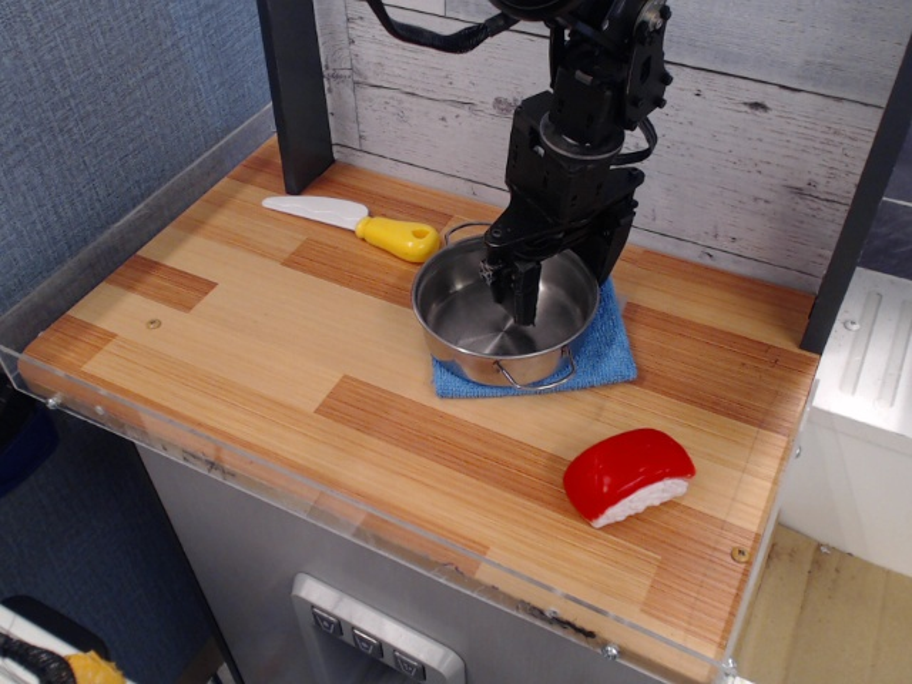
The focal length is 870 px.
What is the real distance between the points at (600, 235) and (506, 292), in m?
0.06
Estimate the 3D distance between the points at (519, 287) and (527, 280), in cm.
0.6
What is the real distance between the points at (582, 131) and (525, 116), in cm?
3.5
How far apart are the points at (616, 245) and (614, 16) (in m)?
0.16
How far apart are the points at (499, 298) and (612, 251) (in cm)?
6.6
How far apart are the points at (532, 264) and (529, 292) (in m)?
0.02
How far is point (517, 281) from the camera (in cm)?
43.8
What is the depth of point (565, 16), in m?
0.31
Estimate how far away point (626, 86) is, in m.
0.37
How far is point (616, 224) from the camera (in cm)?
46.1
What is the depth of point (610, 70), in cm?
38.0
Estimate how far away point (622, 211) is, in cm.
46.2
